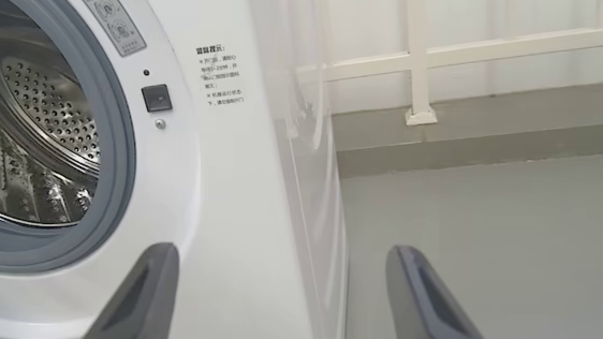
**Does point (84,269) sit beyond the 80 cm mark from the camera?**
no

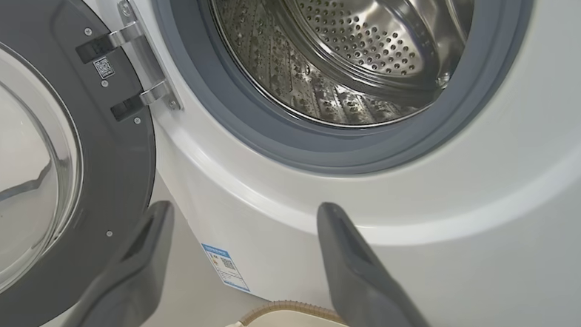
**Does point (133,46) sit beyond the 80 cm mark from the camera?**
no

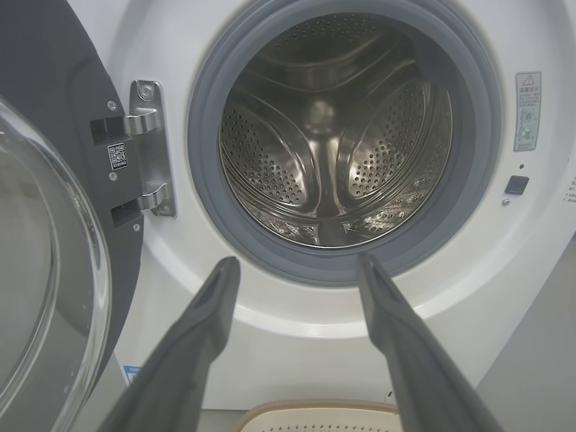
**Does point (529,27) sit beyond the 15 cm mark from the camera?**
yes

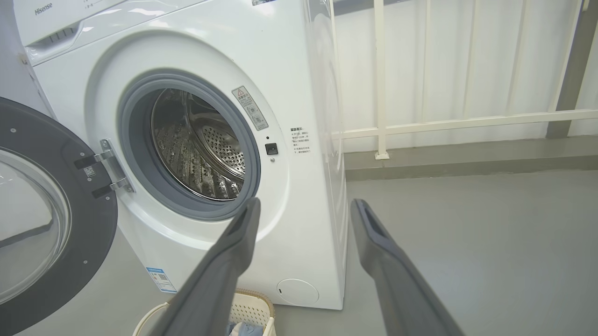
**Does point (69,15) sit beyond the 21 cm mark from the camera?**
yes

